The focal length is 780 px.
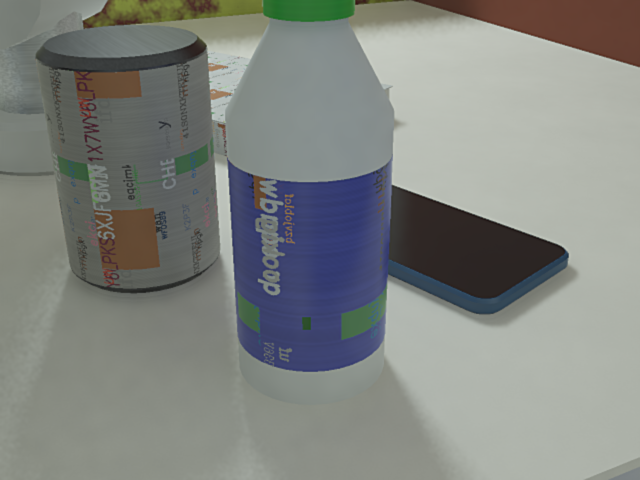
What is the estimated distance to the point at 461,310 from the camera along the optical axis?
13.73 inches

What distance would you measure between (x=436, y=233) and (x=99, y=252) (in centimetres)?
16.7

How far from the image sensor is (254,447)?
26.9cm

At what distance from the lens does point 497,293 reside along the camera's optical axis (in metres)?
0.346

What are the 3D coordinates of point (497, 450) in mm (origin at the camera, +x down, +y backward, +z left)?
(72, -267, -61)

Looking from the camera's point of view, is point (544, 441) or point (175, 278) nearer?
point (544, 441)

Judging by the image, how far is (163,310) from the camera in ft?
1.145

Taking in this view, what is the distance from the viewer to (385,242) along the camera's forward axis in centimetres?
27.9

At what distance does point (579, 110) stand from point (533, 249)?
275 millimetres

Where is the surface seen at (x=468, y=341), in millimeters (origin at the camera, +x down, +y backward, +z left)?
(43, -327, -62)

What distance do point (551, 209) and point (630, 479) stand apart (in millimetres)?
210

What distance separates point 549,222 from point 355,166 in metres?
0.214

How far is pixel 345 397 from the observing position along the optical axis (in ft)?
0.957

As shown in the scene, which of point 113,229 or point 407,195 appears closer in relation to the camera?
point 113,229

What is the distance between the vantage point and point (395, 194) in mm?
446

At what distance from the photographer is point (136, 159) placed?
33.0 centimetres

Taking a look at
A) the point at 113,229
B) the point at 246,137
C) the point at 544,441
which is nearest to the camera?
the point at 246,137
